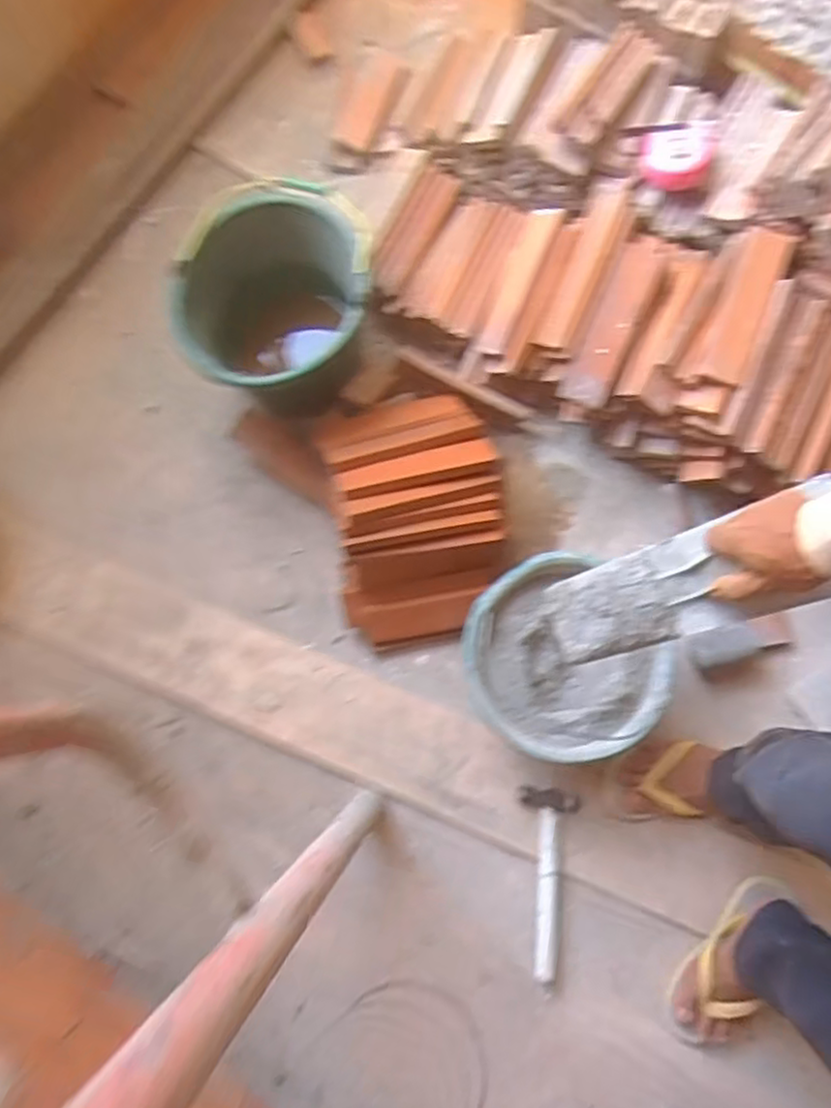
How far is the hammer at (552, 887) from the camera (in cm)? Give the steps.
Edges: (548, 788), (548, 989)
Actual size across the view ≈ 28.8 cm
Size in pixels = 989 - 788 = 201 px
Focal length ≈ 690 px
Depth = focal length * actual size / size in pixels = 690 * 28.8 / 201 = 98.9 cm
